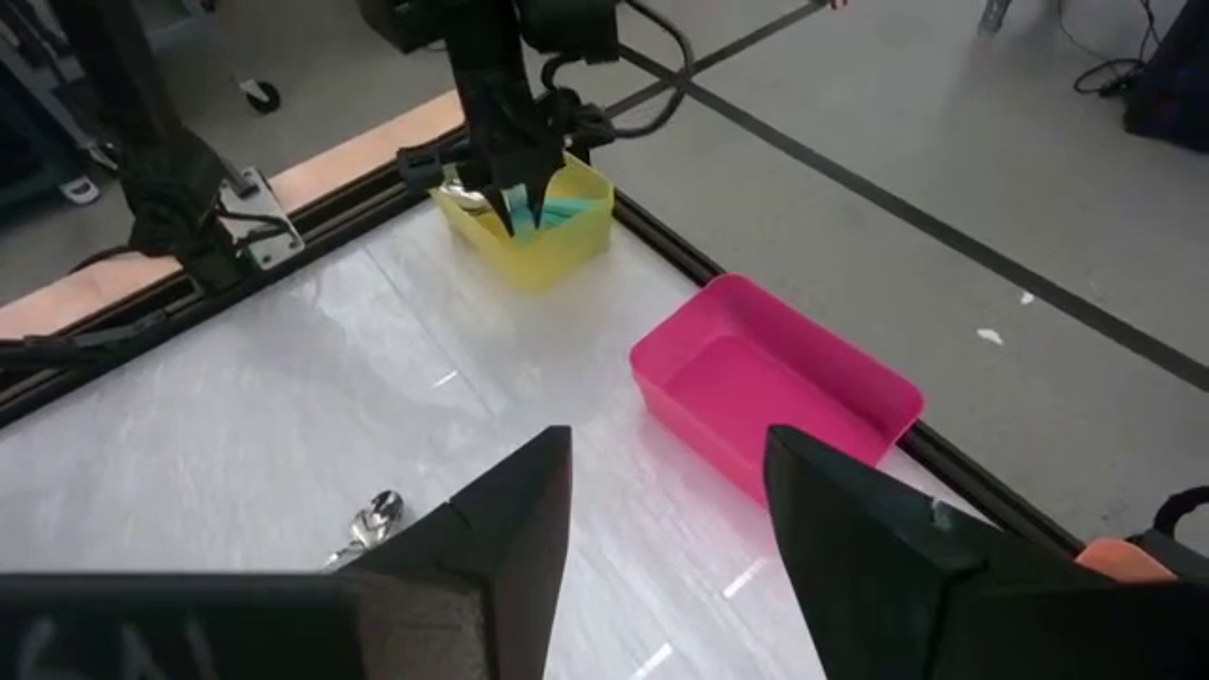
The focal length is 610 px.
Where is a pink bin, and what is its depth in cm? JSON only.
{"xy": [745, 369], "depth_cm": 52.6}
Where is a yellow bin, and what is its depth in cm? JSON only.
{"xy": [535, 263], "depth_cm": 57.7}
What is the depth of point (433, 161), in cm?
49.2
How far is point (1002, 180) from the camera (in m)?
1.857
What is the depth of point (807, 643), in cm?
39.9
